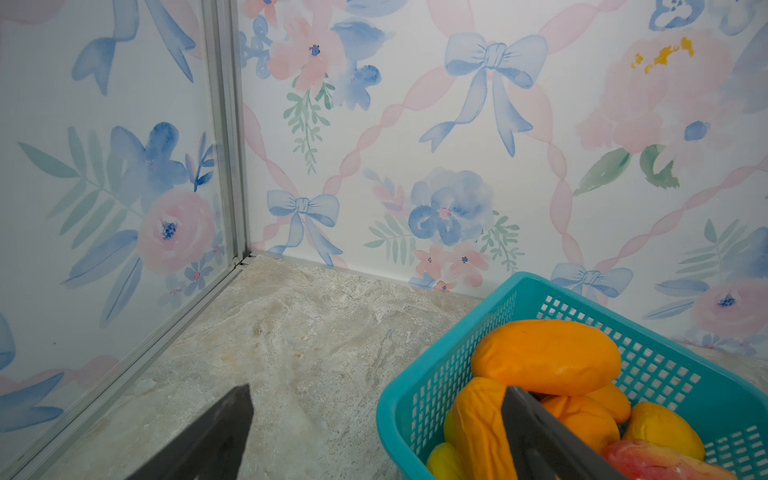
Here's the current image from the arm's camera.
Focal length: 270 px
Is a right pan the correct fix for the mango at (x=553, y=357) being off-centre? Answer in JSON.
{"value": "yes"}
In a left-to-right mirrored copy of this picture, which half holds the part of the teal basket at (x=668, y=377): right or left? Answer in JSON.
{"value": "left"}
Which half of a non-mirrored copy of this photo contains the part of the teal basket at (x=668, y=377), left or right? Answer in JSON.
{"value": "right"}
Is the mango at (x=553, y=357)'s pixel x-coordinate greater than half the image width? Answer in JSON.
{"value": "yes"}
